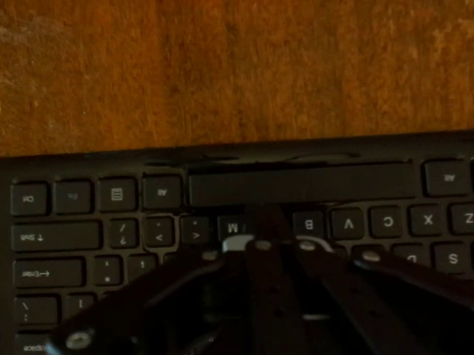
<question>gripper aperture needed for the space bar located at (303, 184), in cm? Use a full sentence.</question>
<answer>The space bar located at (303, 184) is roughly 1.7 cm across.</answer>
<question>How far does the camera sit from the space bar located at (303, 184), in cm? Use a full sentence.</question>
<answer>From the lens, the space bar located at (303, 184) is about 19.3 cm away.</answer>
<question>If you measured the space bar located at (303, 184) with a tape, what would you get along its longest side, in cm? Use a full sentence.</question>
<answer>Tip to tip, the space bar located at (303, 184) measures about 11.1 cm.</answer>
